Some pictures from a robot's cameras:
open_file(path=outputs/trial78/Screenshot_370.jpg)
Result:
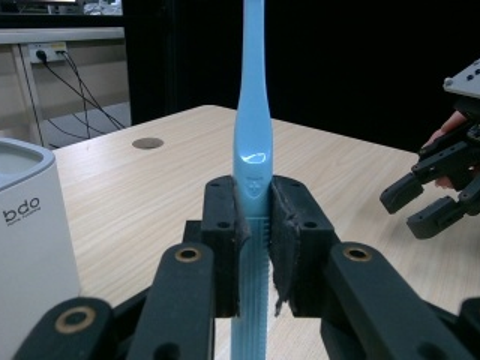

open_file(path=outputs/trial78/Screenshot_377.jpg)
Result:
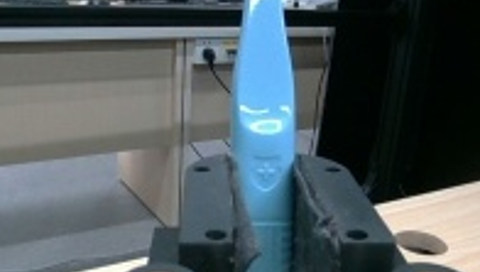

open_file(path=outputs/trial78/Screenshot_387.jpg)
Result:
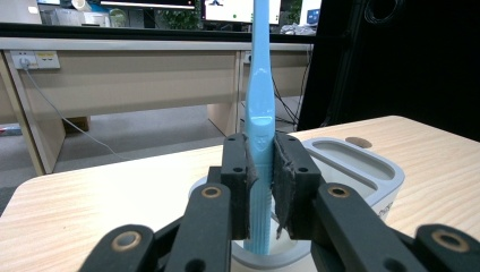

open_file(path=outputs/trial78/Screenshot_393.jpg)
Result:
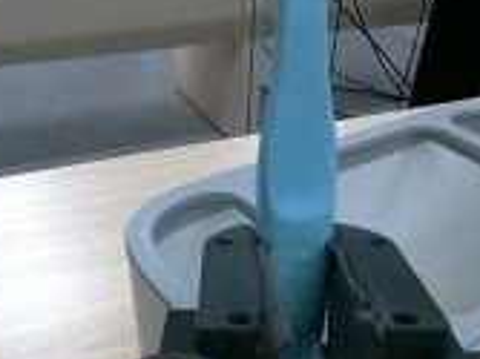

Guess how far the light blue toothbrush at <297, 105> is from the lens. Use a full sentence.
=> From the lens, the light blue toothbrush at <297, 105> is about 0.093 m away.
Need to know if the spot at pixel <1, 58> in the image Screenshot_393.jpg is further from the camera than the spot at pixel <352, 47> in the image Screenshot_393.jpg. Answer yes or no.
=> No.
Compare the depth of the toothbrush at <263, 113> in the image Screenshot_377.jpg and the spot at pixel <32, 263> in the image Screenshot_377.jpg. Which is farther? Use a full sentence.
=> Looking at the toothbrush at <263, 113> in the image Screenshot_377.jpg and the spot at pixel <32, 263> in the image Screenshot_377.jpg, the one further back is the spot at pixel <32, 263> in the image Screenshot_377.jpg.
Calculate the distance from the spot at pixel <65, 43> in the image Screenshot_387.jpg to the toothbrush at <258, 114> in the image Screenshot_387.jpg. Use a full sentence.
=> The segment joining the spot at pixel <65, 43> in the image Screenshot_387.jpg and the toothbrush at <258, 114> in the image Screenshot_387.jpg has a length of 1.368 m.
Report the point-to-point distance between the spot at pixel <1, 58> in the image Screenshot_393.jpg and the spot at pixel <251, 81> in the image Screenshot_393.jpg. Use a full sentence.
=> A string stretched from the spot at pixel <1, 58> in the image Screenshot_393.jpg to the spot at pixel <251, 81> in the image Screenshot_393.jpg would measure 0.631 m.
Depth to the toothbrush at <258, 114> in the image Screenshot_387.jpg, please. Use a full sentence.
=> The toothbrush at <258, 114> in the image Screenshot_387.jpg sits 0.095 m from the camera.
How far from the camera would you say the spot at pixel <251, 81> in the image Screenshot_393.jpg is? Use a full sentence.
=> The spot at pixel <251, 81> in the image Screenshot_393.jpg lies at roughly 1.693 m from the camera.
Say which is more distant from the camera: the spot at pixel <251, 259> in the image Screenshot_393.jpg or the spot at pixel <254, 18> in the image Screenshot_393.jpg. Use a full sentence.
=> Of the spot at pixel <251, 259> in the image Screenshot_393.jpg and the spot at pixel <254, 18> in the image Screenshot_393.jpg, the one sitting further away is the spot at pixel <254, 18> in the image Screenshot_393.jpg.
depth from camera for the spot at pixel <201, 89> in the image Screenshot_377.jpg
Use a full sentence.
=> Looking through the camera, the spot at pixel <201, 89> in the image Screenshot_377.jpg is about 1.649 m away.
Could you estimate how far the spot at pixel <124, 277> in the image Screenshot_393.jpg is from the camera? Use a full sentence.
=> The picture puts the spot at pixel <124, 277> in the image Screenshot_393.jpg at a depth of 0.303 m.
